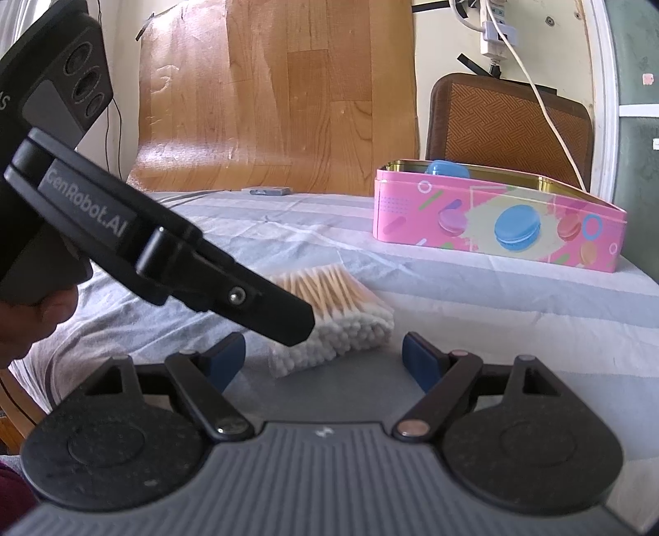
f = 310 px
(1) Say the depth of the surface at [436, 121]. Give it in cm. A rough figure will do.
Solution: 46 centimeters.
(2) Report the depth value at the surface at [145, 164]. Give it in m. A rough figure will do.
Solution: 0.69 meters.
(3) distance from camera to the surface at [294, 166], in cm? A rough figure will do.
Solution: 59 centimeters.
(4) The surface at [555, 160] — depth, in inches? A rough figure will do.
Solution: 16 inches.
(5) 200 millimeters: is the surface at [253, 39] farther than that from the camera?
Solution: Yep.
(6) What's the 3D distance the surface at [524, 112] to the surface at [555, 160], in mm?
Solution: 102 millimeters.
